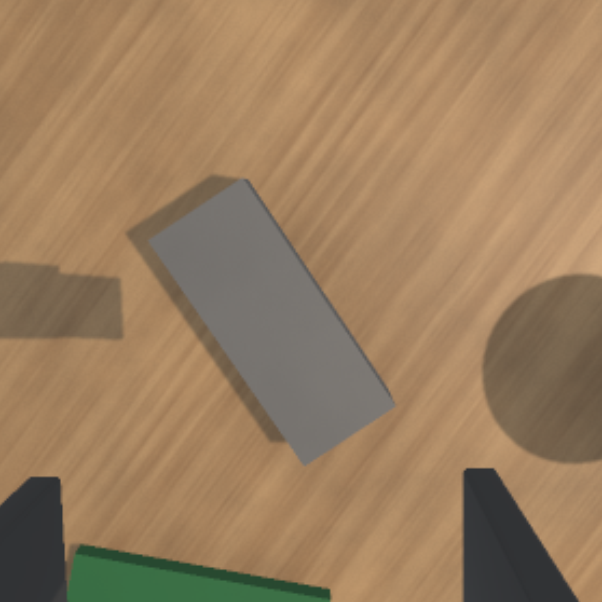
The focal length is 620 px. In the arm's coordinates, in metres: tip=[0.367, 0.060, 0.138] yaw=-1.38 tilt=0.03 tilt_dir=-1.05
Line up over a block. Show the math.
Block: at (272, 320)
Going straight down, the gripper lands at: (288, 344)
Gap right in the picture ≈ -0.005 m
Gap up in the picture ≈ 0.009 m
Picture right, in the arm's axes = (cos(yaw), sin(yaw)) = (cos(-1.38), sin(-1.38)) = (0.190, -0.982)
Picture up, in the arm's axes = (-sin(yaw), cos(yaw)) = (0.982, 0.190)
Move = gap right × picture right + gap up × picture up = -0.005 × (0.190, -0.982) + 0.009 × (0.982, 0.190) = (0.008, 0.007) m
Target = tip + move = (0.367, 0.060) + (0.008, 0.007) = (0.375, 0.067) m
Distance to move = √(0.008² + 0.007²) = 0.011 m
Lined up before the move (within 0.02 m)? 0.011 < 0.02, so yes
